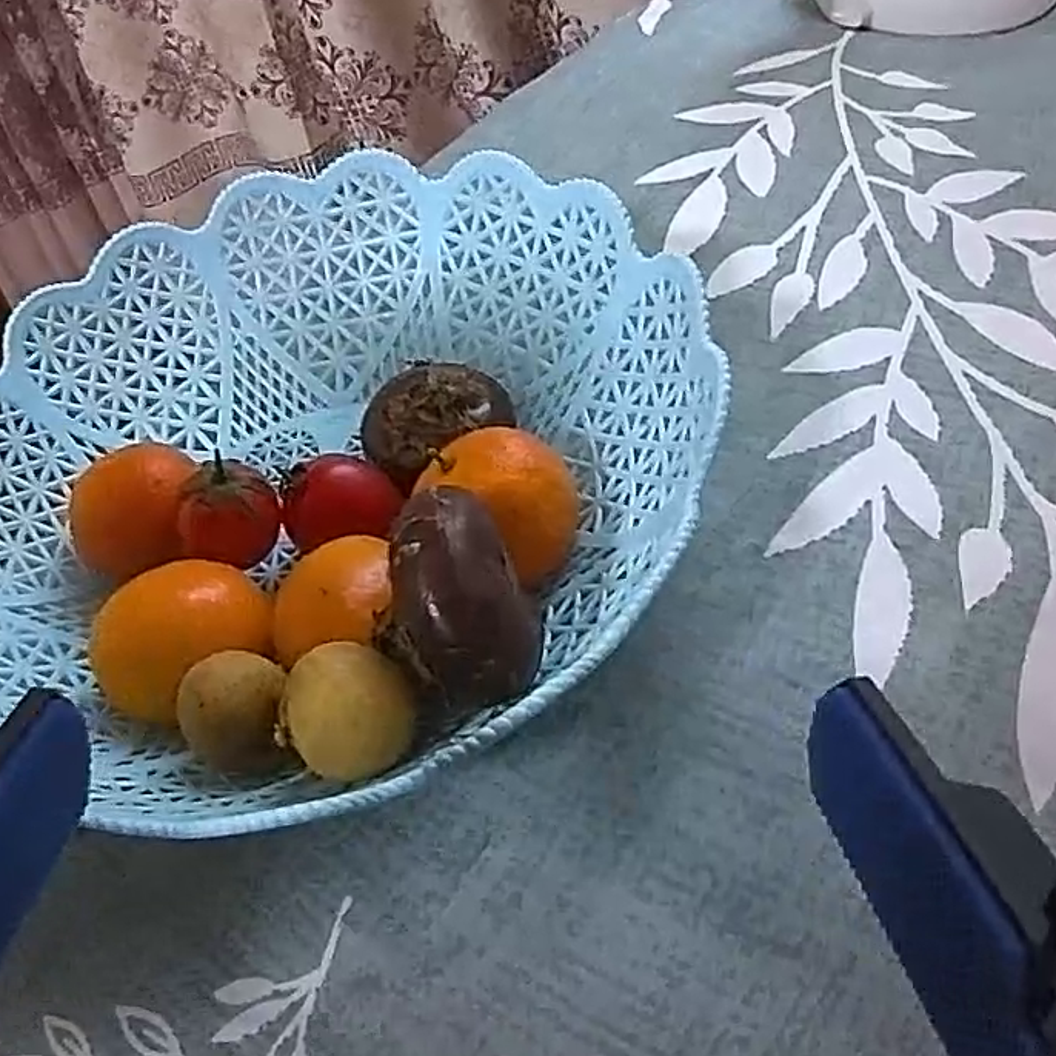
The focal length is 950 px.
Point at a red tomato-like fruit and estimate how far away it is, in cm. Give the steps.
Location: (333, 499)
Edge pixels: (285, 509), (398, 488)
Span in the image = sqrt((398 - 285)^2 + (509 - 488)^2) = 115 px
Physical span ≈ 2.8 cm
Distance from the camera = focal length * physical span / span in the image = 950 * 2.8 / 115 = 23.1 cm
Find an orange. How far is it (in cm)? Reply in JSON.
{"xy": [188, 610], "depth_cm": 20.0}
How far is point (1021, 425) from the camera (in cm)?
21.1
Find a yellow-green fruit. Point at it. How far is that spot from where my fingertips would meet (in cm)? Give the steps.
Where the fingertips would meet: at (457, 689), depth ≈ 12.9 cm
Yellow-green fruit: at (350, 701), depth ≈ 16.3 cm
Forward = object depth - fingertip depth = 16.3 - 12.9 = 3.4 cm
Right of the fingertips ≈ -1.9 cm
Down from the fingertips ≈ 1.2 cm
Straight-line distance = sqrt(forward^2 + right^2 + down^2) = sqrt(3.4^2 + (-1.9)^2 + 1.2^2) = 4.1 cm
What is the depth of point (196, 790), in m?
0.181
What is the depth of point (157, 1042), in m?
0.160
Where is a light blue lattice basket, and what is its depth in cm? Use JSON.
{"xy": [256, 333], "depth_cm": 29.9}
